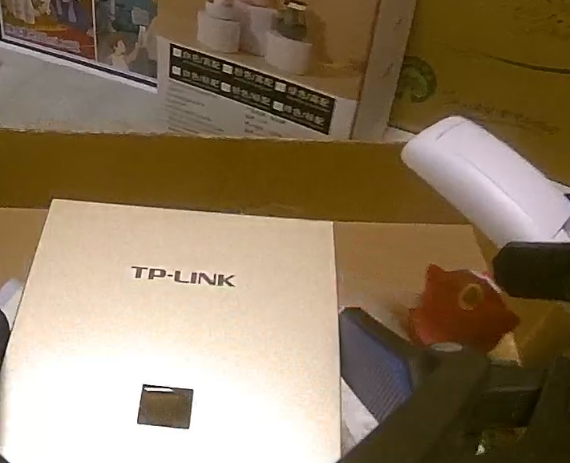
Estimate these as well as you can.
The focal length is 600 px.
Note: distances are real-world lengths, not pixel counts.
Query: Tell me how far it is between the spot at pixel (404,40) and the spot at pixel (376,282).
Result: about 16.9 centimeters
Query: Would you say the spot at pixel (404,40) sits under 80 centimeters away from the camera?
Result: yes
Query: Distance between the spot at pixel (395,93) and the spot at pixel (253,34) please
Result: about 17.5 centimeters
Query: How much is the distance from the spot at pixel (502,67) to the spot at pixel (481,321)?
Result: about 22.7 centimeters
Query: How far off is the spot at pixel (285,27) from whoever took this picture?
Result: about 30.5 centimeters
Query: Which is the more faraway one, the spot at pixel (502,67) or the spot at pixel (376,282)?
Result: the spot at pixel (502,67)
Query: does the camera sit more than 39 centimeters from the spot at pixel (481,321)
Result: no
